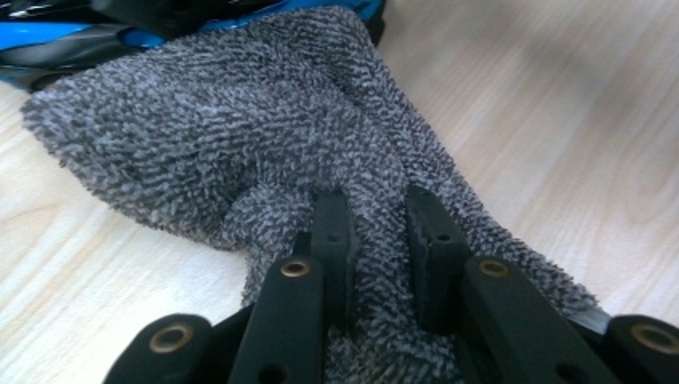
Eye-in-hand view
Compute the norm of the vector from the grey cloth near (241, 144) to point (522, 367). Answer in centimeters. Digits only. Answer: 7.3
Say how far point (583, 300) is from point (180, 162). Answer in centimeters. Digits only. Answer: 10.4
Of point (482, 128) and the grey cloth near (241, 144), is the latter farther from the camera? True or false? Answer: false
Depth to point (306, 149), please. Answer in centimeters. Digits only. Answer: 9.4
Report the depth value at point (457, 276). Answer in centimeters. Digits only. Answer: 7.5
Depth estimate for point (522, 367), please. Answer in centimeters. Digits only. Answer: 4.7
